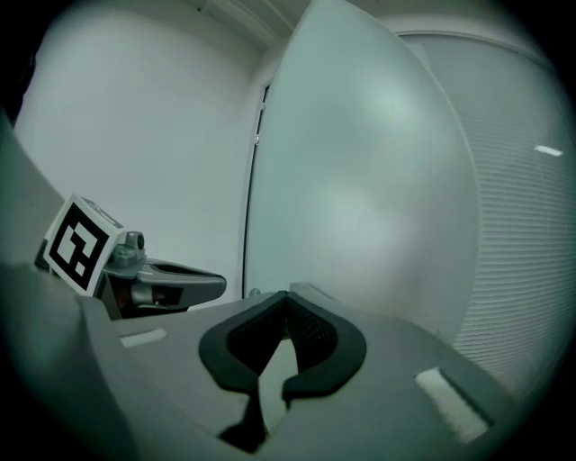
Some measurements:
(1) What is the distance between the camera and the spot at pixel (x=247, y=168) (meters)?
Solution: 0.800 meters.
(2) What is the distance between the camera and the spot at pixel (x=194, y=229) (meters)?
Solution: 0.629 meters.
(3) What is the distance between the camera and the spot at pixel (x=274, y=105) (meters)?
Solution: 0.741 meters.
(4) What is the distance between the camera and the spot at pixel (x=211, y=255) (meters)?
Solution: 0.693 meters.
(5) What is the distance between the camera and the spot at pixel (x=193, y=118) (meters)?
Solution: 0.558 meters.
